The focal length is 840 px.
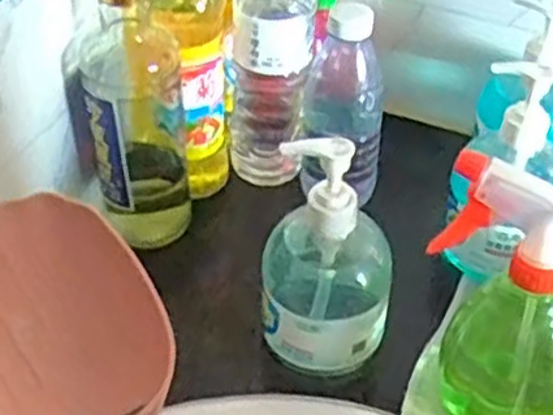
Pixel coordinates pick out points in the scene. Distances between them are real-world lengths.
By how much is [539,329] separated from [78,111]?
334mm

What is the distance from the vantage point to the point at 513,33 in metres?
0.680

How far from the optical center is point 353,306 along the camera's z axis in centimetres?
52.7

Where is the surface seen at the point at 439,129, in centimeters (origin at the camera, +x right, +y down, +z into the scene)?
(14.9, -7.2, 76.4)

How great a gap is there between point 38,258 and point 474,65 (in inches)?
17.46

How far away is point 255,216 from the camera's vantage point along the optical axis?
0.704 meters

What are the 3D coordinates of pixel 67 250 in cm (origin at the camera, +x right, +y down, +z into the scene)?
(-9.7, 2.0, 39.9)

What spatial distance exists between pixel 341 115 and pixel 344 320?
6.59 inches

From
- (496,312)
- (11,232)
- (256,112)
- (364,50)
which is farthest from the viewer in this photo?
(256,112)

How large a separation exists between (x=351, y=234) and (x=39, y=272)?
0.662 ft

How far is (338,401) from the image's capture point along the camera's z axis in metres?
0.542

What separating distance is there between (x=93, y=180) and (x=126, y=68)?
3.34 inches

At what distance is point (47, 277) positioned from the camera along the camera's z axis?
397 millimetres

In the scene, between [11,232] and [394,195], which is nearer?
[11,232]

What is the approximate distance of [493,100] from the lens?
0.636 metres

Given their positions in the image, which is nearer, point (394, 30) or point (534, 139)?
point (534, 139)

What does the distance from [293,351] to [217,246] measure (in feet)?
0.658

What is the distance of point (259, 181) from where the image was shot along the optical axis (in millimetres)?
700

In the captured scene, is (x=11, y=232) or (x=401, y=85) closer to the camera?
(x=11, y=232)

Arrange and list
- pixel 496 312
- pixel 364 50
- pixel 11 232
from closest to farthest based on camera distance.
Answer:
pixel 11 232
pixel 496 312
pixel 364 50

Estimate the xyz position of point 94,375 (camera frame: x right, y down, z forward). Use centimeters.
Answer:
(-8.3, 7.7, 39.5)

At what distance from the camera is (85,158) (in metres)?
0.605

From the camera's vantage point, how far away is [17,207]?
39.1 cm
